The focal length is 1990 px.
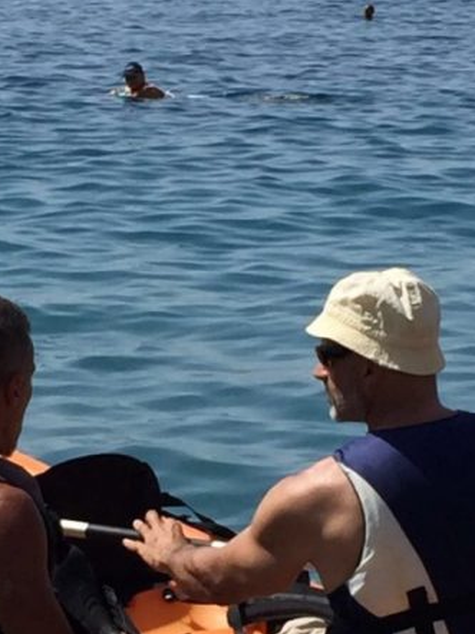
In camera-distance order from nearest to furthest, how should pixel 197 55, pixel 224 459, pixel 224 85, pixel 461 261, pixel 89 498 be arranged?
pixel 89 498 < pixel 224 459 < pixel 461 261 < pixel 224 85 < pixel 197 55

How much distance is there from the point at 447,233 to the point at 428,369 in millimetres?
10096

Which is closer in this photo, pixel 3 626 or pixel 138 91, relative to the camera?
pixel 3 626

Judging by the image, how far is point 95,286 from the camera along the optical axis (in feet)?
40.9

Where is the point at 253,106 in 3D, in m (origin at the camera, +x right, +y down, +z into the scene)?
(0.17, -2.30, 22.10)

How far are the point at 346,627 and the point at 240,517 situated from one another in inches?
131

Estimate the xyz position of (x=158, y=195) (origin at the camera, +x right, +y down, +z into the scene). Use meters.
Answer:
(-0.63, -0.96, 16.01)

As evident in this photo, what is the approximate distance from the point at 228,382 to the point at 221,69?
57.4 ft

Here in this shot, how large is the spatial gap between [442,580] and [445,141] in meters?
15.3

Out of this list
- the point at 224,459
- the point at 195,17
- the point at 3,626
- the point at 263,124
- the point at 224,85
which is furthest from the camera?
the point at 195,17

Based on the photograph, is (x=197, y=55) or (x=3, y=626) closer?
(x=3, y=626)

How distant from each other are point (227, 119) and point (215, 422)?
11907 mm

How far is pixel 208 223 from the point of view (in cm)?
1464

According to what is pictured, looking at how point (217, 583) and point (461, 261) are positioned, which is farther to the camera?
point (461, 261)

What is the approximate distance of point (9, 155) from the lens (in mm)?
18202

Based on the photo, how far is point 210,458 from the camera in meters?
8.73

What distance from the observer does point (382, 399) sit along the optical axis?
4.53m

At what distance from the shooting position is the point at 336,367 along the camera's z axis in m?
4.54

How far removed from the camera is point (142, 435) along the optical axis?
9.09 meters

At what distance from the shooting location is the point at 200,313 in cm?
1164

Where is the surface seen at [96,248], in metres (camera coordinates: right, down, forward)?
(-0.97, -0.47, 13.76)

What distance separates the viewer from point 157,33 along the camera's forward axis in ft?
113

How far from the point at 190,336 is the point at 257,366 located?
0.79 meters
